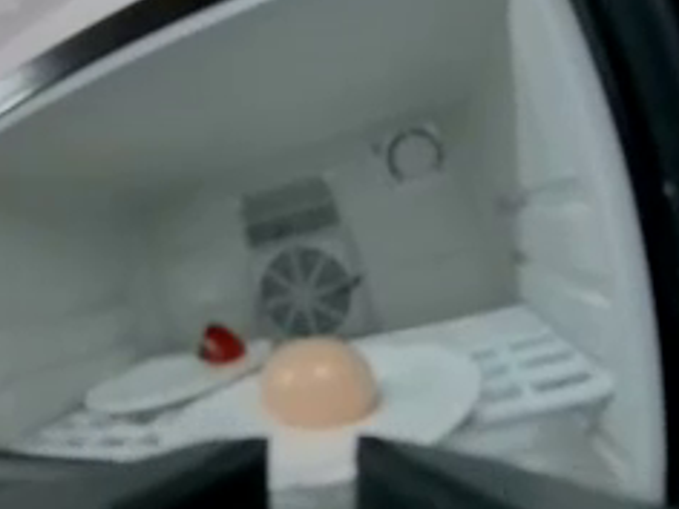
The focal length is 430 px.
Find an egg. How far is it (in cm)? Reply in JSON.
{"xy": [317, 386], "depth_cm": 17.5}
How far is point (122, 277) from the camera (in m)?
0.40
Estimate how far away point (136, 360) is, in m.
0.39
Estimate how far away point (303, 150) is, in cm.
37.5
